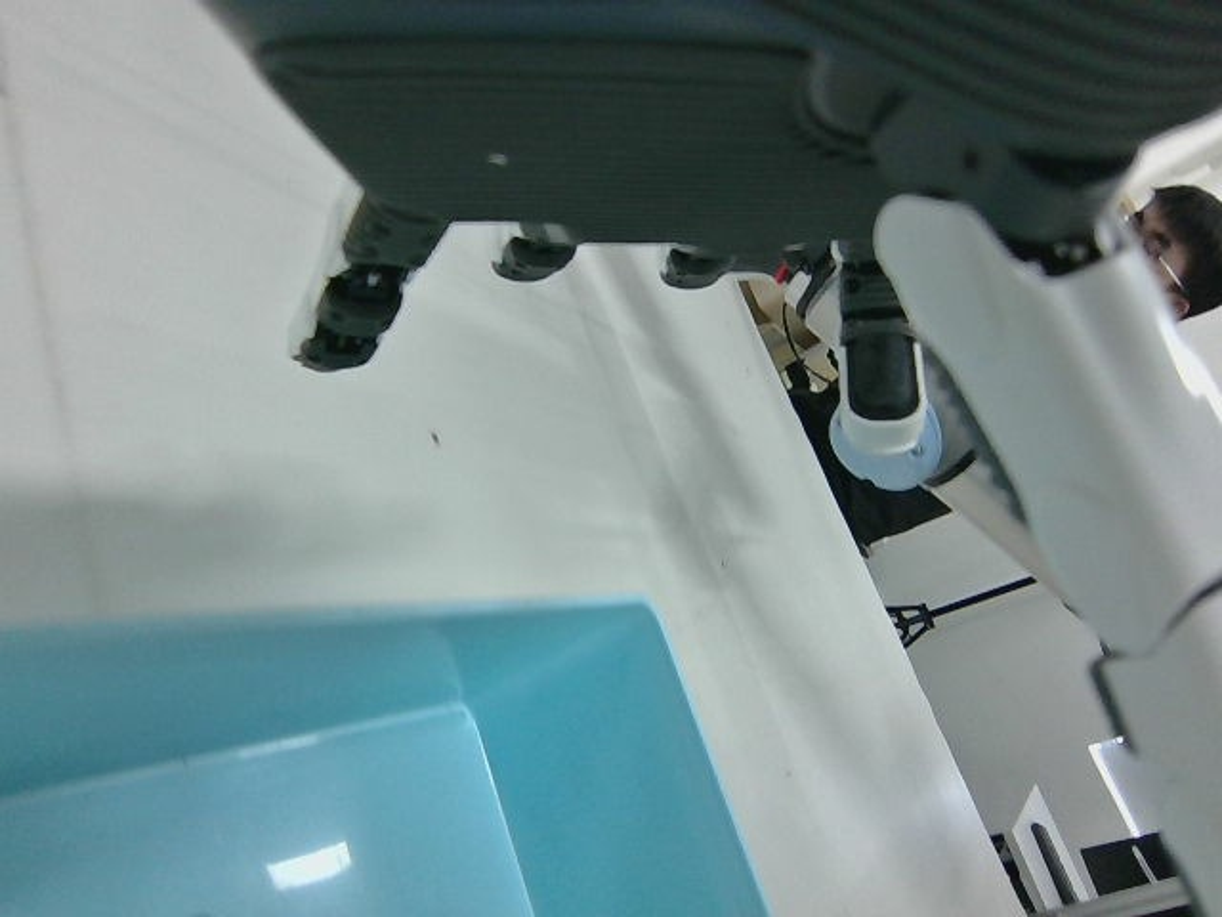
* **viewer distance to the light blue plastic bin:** 38.2 centimetres
